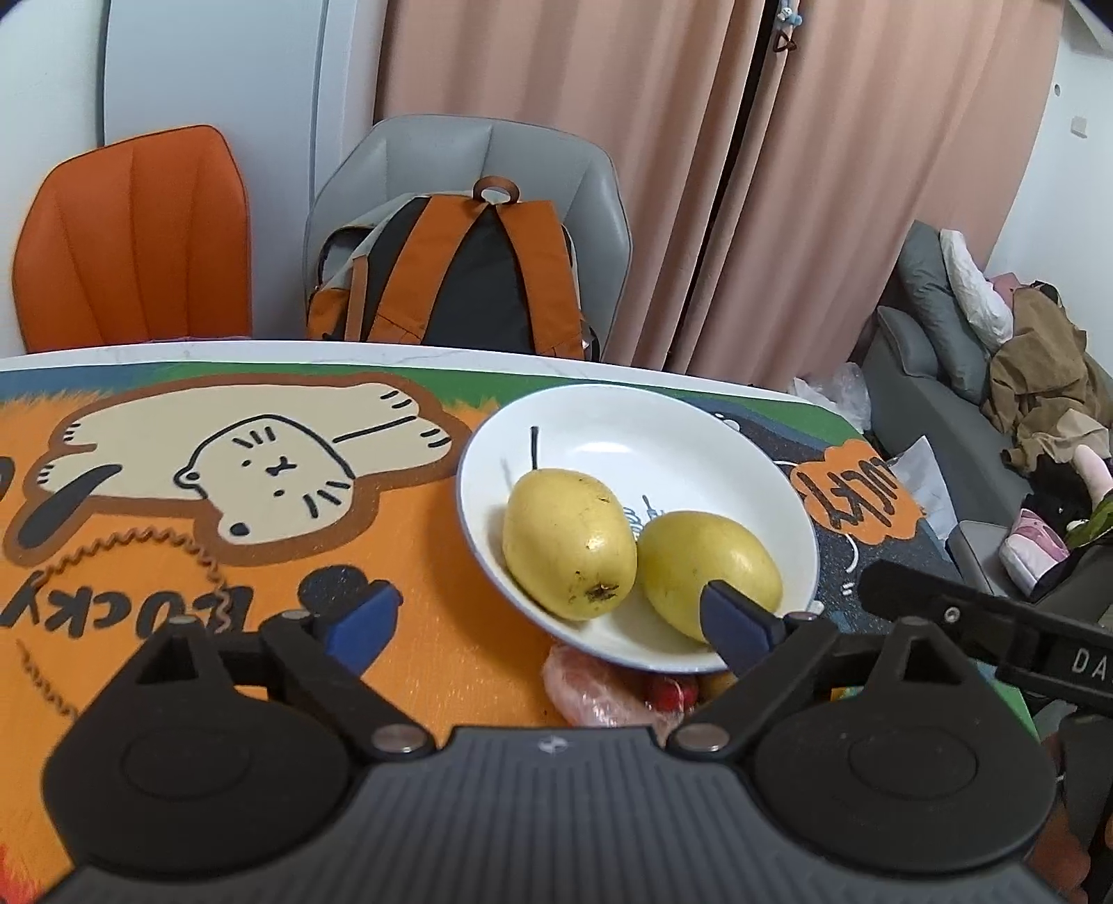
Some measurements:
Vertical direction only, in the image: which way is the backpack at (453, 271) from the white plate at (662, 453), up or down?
up
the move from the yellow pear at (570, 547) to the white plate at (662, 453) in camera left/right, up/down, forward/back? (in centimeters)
right 6.6 centimetres; up 4.1 centimetres; forward 12.6 centimetres
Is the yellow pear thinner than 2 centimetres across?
no
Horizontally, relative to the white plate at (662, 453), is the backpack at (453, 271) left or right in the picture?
left
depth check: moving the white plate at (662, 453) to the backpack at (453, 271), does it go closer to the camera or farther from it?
farther
